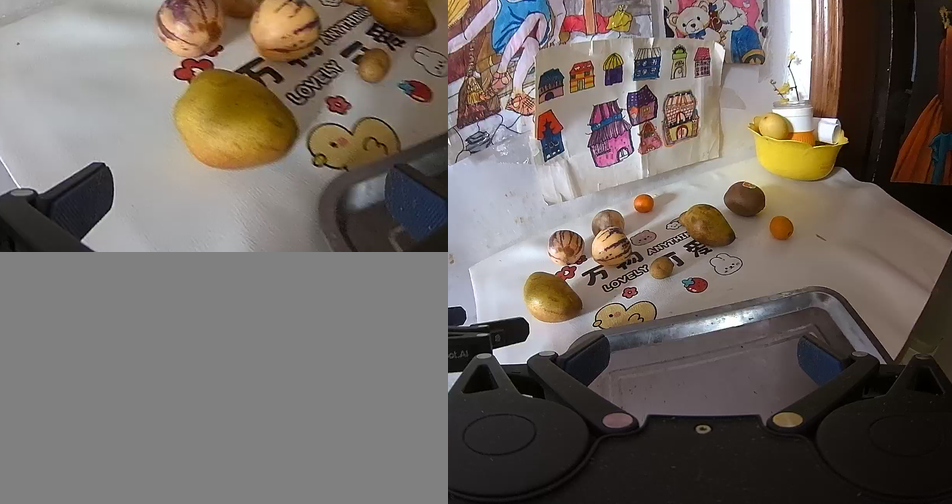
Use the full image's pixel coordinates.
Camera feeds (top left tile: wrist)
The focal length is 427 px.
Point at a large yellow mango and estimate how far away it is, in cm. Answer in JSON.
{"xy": [234, 120], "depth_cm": 22.2}
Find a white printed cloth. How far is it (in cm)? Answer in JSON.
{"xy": [61, 91], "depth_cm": 27.2}
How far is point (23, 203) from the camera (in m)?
0.084
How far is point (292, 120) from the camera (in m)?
0.239
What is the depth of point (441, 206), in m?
0.097
